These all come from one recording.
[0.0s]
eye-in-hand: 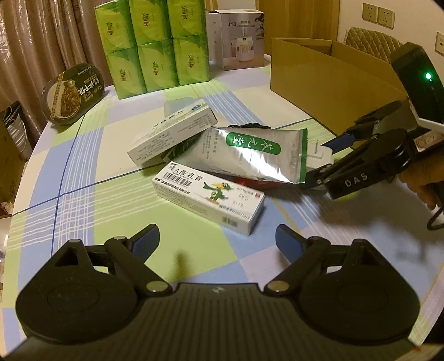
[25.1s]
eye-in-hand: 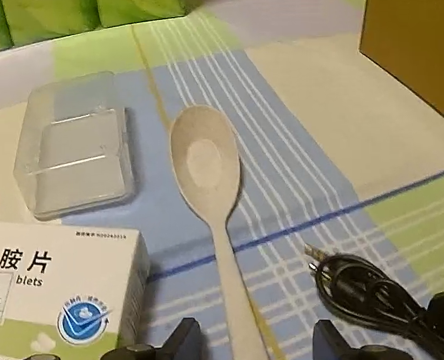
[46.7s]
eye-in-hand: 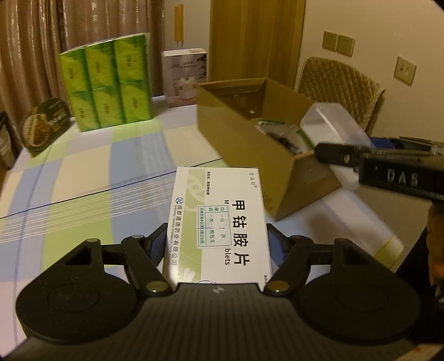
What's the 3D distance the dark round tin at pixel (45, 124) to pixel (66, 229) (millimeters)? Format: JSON {"answer_mm": 394}
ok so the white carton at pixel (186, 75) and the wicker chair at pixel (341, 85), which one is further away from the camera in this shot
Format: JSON {"answer": "wicker chair"}
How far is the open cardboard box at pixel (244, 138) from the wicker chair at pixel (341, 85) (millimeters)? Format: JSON {"answer_mm": 666}
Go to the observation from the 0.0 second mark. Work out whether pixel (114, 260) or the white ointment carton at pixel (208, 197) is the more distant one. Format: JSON {"answer": "white ointment carton at pixel (208, 197)"}
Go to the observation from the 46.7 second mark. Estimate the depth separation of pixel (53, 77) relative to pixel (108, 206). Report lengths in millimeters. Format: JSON {"answer_mm": 646}
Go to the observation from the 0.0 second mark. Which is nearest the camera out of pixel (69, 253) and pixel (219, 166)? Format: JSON {"answer": "pixel (69, 253)"}
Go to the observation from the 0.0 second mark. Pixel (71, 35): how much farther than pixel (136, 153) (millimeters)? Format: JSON {"answer_mm": 551}
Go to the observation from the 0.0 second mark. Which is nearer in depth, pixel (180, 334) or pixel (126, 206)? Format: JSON {"answer": "pixel (180, 334)"}
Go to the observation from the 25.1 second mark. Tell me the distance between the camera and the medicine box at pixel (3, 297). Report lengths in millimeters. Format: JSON {"answer_mm": 147}
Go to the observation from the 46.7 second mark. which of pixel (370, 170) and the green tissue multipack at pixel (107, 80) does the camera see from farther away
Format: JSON {"answer": "green tissue multipack at pixel (107, 80)"}
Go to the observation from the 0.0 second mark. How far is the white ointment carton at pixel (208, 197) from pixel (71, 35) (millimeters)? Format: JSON {"answer_mm": 1394}
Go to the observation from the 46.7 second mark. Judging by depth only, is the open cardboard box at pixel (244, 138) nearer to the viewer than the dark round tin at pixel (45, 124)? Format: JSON {"answer": true}
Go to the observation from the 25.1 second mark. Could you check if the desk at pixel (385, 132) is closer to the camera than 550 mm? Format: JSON {"answer": true}
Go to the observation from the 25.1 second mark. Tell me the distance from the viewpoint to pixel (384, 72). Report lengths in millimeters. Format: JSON {"answer_mm": 309}
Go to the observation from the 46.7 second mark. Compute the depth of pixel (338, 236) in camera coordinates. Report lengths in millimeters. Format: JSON {"answer_mm": 297}
